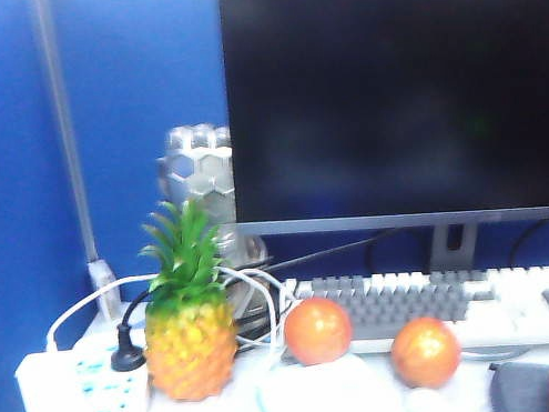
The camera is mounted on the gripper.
| closer one (the spot at (314, 184), the spot at (132, 156)) | spot at (314, 184) |
| the spot at (161, 140) vs the spot at (346, 147) nearer | spot at (346, 147) |
| depth at the spot at (36, 300) (centimetres) | 57.6 |
| distance from camera to the spot at (4, 219) (centimetres) | 52.0 |
